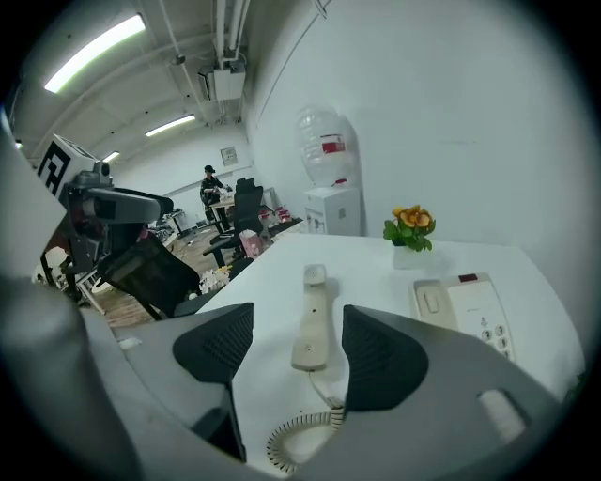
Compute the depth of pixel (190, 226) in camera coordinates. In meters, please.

4.25 meters.

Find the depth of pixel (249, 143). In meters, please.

3.82 meters.

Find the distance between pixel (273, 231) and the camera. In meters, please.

1.39 meters.

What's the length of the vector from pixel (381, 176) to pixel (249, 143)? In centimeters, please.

449 centimeters.

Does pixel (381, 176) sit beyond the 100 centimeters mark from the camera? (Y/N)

N.

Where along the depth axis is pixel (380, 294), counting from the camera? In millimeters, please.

240 millimeters.

